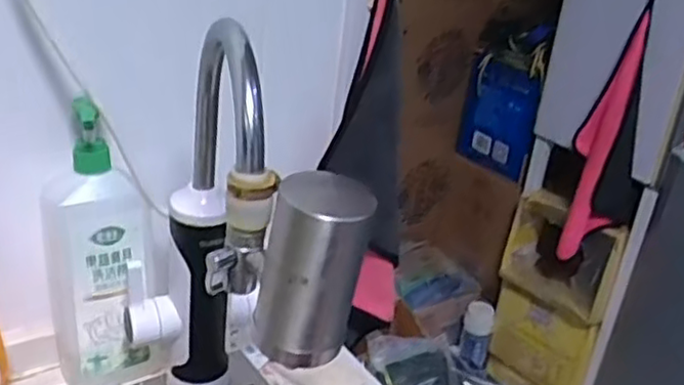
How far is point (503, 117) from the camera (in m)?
1.500
